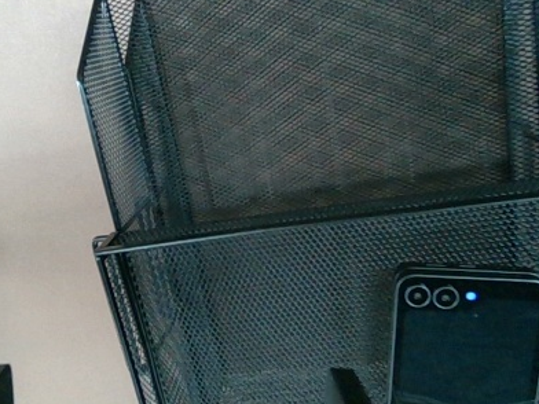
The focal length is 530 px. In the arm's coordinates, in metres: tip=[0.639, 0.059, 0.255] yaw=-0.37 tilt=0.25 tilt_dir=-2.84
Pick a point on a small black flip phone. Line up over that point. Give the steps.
Small black flip phone: at (469, 345)
Going straight down, the gripper lands at: (256, 177)
Error right in the picture ≈ 0.121 m
Error up in the picture ≈ -0.045 m
Picture right, in the arm's axes = (cos(yaw), sin(yaw)) = (cos(-0.37), sin(-0.37)) = (0.932, -0.362)
Picture up, in the arm's axes = (-sin(yaw), cos(yaw)) = (0.362, 0.932)
Move = error right * picture right + error up * picture up = 0.121 * (0.932, -0.362) + (-0.045) * (0.362, 0.932) = (0.096, -0.086) m
Goal = tip + move = (0.639, 0.059) + (0.096, -0.086) = (0.735, -0.027) m
Length of the move = sqrt(0.096^2 + (-0.086)^2) = 0.129 m
Lined up to begin with (within 0.02 m)? 0.129 >= 0.02, so no
